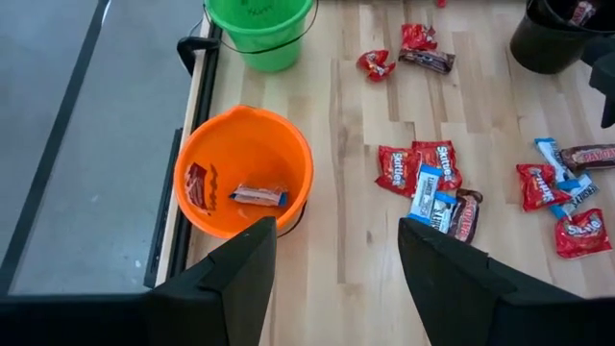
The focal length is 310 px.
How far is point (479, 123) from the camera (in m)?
0.531
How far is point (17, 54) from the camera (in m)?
1.716
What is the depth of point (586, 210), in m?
0.463
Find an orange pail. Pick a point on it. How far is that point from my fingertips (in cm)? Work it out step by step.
Where the fingertips would meet: at (339, 230), depth ≈ 11.0 cm
Orange pail: at (244, 172), depth ≈ 49.2 cm
Forward = object depth - fingertip depth = 49.2 - 11.0 = 38.2 cm
Right of the fingertips ≈ -11.4 cm
Down from the fingertips ≈ -2.5 cm
Total distance = sqrt(forward^2 + right^2 + down^2) = sqrt(38.2^2 + (-11.4)^2 + (-2.5)^2) = 39.9 cm
